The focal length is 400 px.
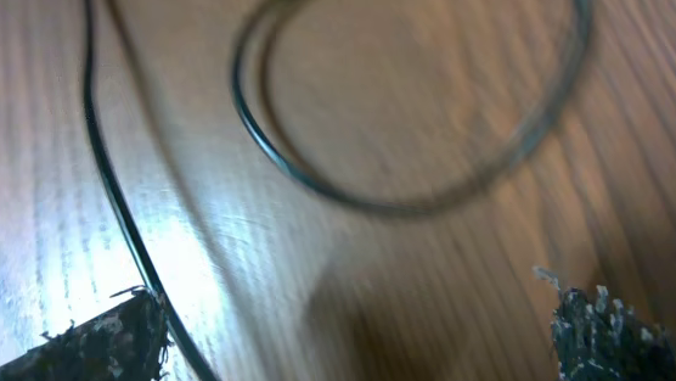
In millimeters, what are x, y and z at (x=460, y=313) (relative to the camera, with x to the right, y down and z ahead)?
(44, 44, 141)

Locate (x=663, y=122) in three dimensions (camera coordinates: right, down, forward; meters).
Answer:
(0.125, -0.026, 0.146)

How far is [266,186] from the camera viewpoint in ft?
0.52

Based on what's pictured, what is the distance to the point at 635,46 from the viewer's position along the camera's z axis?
0.15 meters

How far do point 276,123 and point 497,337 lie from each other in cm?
11.6

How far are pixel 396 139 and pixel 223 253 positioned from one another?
0.08 meters

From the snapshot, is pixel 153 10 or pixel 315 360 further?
pixel 153 10

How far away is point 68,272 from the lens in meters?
0.16

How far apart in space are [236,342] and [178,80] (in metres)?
0.11

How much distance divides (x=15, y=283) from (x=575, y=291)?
21.5 centimetres

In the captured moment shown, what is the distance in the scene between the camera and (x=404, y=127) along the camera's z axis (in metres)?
0.16

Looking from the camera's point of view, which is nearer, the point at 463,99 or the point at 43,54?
the point at 463,99

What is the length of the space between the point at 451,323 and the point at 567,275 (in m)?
0.04

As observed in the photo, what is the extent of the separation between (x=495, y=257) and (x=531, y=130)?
0.05 m

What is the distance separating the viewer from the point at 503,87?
155 mm

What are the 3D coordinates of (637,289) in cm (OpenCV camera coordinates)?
(10.7, 3.5, 13.6)

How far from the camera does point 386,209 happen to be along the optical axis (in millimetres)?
150

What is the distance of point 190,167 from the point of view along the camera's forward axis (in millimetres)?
161

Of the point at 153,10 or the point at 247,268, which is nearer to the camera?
the point at 247,268

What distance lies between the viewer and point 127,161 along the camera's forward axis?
16.5 centimetres

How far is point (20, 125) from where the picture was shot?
6.84 inches
